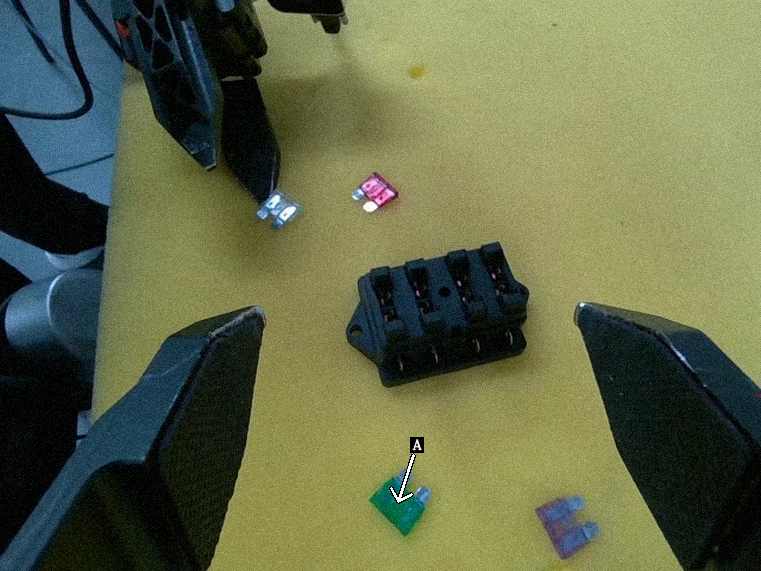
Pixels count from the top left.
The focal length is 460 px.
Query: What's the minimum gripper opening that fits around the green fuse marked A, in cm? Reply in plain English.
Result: To fit around the green fuse marked A, the fingers should spread 1.8cm.
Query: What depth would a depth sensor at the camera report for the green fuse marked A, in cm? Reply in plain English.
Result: The image puts the green fuse marked A at a depth of 17.3cm.
